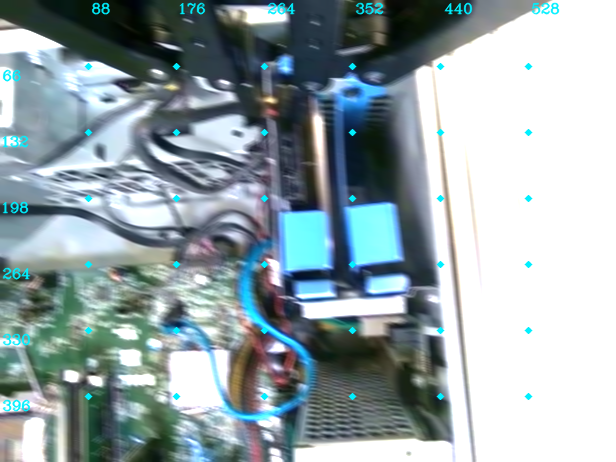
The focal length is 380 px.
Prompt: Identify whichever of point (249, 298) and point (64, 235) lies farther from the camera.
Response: point (64, 235)

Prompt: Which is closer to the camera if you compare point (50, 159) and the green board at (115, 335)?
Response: point (50, 159)

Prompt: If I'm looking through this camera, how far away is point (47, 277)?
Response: 316 millimeters

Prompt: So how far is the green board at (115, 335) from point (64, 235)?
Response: 102 millimeters

